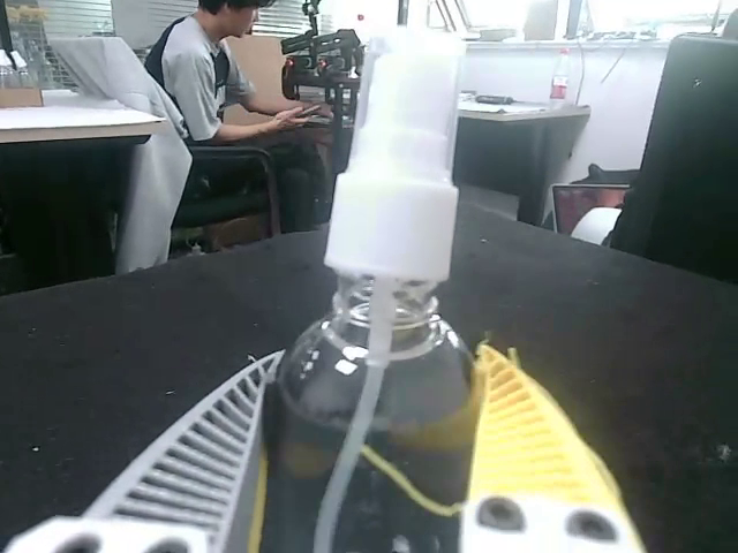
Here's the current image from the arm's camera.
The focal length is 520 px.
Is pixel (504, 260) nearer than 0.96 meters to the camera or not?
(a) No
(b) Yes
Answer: b
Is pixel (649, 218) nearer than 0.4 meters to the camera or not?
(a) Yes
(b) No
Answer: b
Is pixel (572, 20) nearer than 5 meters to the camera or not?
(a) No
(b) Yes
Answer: b
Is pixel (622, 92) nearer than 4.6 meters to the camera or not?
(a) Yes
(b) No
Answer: a
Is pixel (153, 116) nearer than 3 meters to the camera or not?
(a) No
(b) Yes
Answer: b
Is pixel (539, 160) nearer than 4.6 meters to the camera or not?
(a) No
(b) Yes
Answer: b
